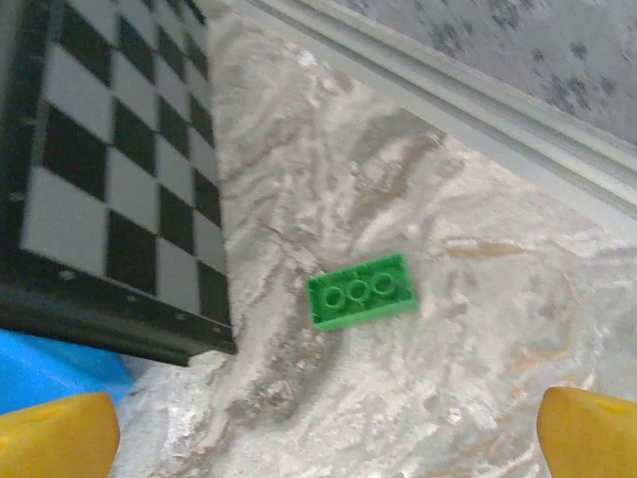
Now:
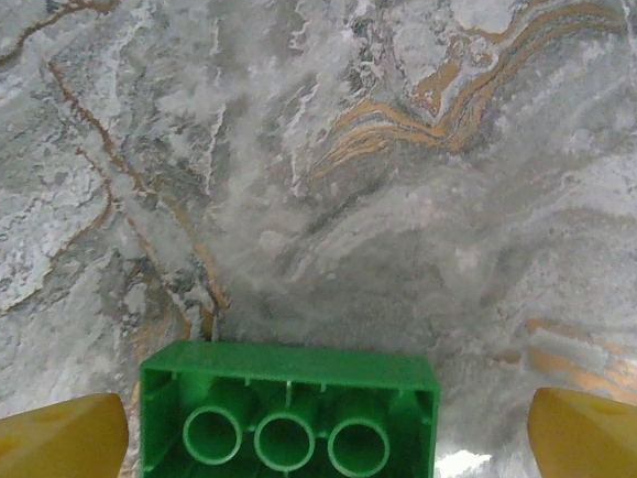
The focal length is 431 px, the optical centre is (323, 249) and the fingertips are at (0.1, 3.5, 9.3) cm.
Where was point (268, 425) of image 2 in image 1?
[353, 289]
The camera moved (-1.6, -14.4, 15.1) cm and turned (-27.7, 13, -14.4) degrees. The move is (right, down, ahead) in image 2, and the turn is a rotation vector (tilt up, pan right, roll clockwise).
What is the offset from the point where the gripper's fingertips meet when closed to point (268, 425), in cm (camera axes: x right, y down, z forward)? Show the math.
In image 1: (353, 289)
Lens distortion: small
Without the rotation = (353, 289) rotated by (27.7, -13, 14.4) degrees = (269, 66)
Shift in y = 66 - 425 = -359 px
Pixels from centre = 66 - 249 = -183 px
Depth = (focal length × move down - pixels from centre × move ahead) / shift = (431 × (-14.4) - (-183) × 15.1) / (-359) = (-6206.4 - (-2763.3)) / (-359) = -3443.1 / (-359) = 9.6 cm
Right of the camera = (x - centre x) × depth / focal length = (268 - 323) × 9.6 / 431 = -1.2 cm
Down from the camera = (y - centre y) × depth / focal length = (425 - 249) × 9.6 / 431 = 3.9 cm
From the fingertips = (right, down, depth) - fingertips = (-1.2, 3.9, 9.6) - (0.1, 3.5, 9.3) = (-1.3, 0.4, 0.3) cm
Would closing now pinch that exact spot? yes
